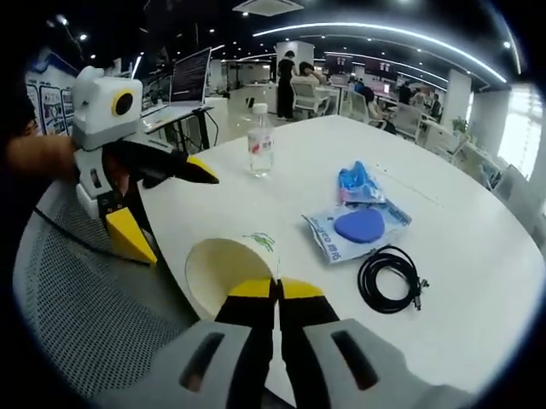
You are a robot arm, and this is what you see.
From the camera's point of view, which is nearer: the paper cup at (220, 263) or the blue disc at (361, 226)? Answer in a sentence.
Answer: Comparing the paper cup at (220, 263) and the blue disc at (361, 226), the smaller distance from the camera belongs to the paper cup.
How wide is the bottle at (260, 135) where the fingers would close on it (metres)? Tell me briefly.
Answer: The width across the bottle at (260, 135) works out to 0.054m.
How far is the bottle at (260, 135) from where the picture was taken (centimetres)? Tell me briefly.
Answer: The bottle at (260, 135) is at a depth of 37.4cm.
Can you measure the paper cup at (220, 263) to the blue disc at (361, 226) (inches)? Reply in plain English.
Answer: Straight-line distance, the paper cup at (220, 263) to the blue disc at (361, 226): 10.4in.
